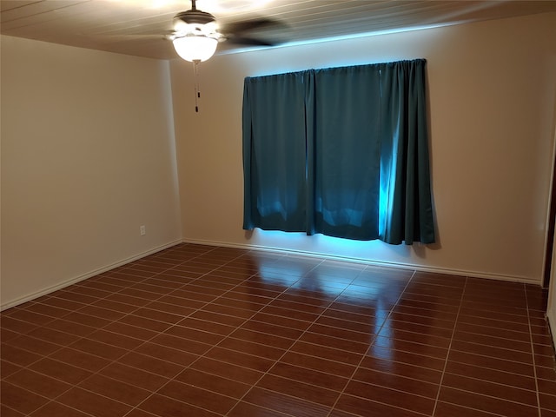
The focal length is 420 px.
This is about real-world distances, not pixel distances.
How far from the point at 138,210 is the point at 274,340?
268 centimetres

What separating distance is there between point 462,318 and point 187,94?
13.0 feet

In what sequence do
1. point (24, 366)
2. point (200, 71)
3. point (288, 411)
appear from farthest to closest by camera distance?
point (200, 71) > point (24, 366) > point (288, 411)

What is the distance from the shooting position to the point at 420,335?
298 centimetres

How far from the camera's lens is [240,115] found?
4.95 meters

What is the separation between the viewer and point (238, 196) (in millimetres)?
5160

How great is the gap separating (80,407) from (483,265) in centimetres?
352

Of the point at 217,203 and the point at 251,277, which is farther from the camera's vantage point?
the point at 217,203

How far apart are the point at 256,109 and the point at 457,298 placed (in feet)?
9.39

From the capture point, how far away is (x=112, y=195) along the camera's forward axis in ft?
15.0

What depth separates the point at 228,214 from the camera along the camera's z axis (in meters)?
5.27

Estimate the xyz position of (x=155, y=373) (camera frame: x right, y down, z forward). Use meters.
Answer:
(-0.77, 1.03, 2.64)

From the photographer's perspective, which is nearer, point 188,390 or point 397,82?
point 188,390

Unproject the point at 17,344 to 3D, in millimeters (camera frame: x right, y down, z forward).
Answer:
(-1894, 989, 3053)

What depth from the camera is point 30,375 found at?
2.66 m

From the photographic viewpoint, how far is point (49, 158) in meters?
3.90

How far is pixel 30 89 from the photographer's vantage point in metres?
3.71

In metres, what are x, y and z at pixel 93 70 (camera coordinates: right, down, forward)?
(-1.88, -1.40, 4.26)

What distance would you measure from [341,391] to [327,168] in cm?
256

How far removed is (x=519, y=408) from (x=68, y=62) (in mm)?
4474

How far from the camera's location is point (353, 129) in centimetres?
427

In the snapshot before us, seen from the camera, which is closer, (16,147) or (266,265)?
(16,147)

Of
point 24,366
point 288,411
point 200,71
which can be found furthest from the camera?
point 200,71
